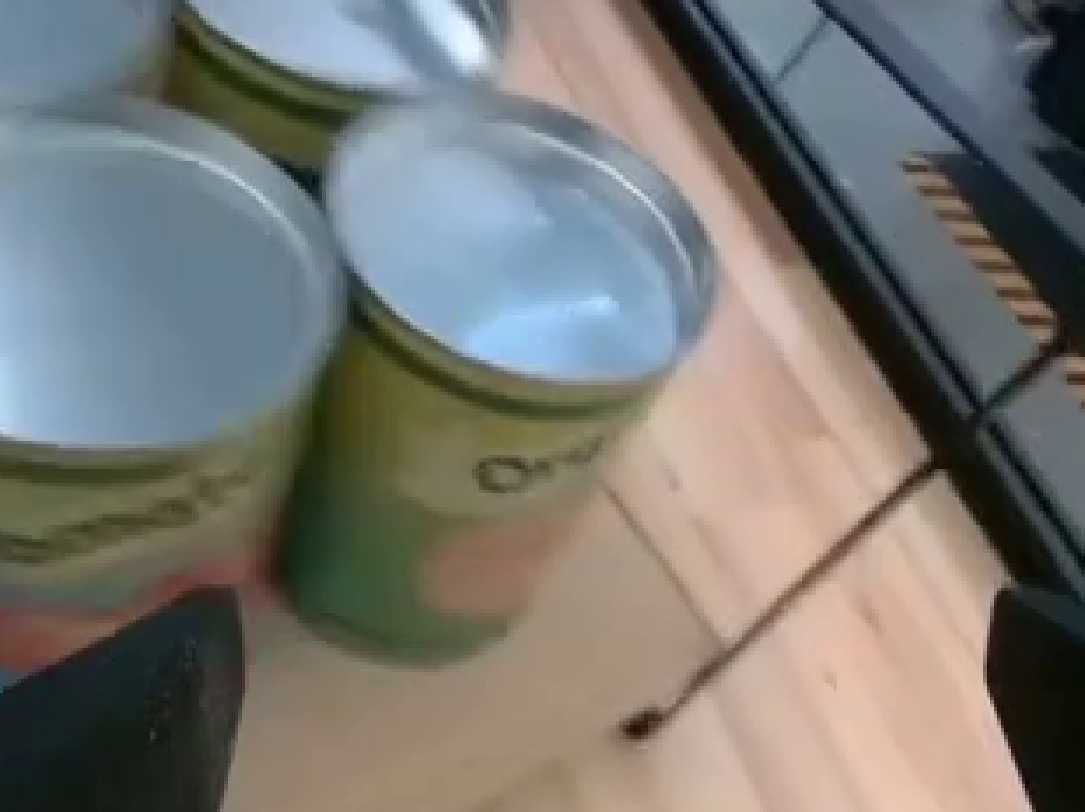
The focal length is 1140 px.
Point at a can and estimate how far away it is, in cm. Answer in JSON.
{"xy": [523, 239], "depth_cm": 19.2}
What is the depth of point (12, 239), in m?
0.160
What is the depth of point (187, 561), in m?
0.173
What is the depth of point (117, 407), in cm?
15.0
